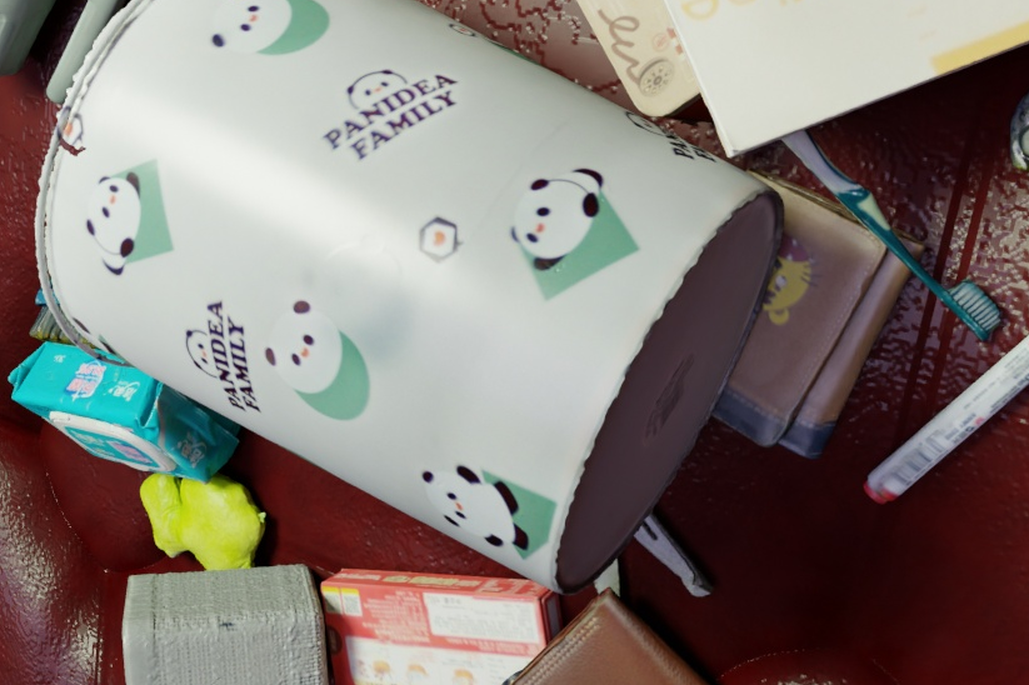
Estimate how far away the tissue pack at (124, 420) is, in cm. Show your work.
Edge pixels: (18, 364), (223, 467)
Real size ≈ 14.7 cm
Size in the image = √((223 − 18)² + (467 − 364)²) = 229 px
Focal length ≈ 1150 px
Distance from the camera = focal length × real size ÷ size in the image = 1150 × 14.7 ÷ 229 = 73.8 cm
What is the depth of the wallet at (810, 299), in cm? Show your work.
Edge pixels: (832, 201), (790, 451)
Real size ≈ 11.9 cm
Size in the image = √((832 − 790)² + (451 − 201)²) = 254 px
Distance from the camera = focal length × real size ÷ size in the image = 1150 × 11.9 ÷ 254 = 53.9 cm
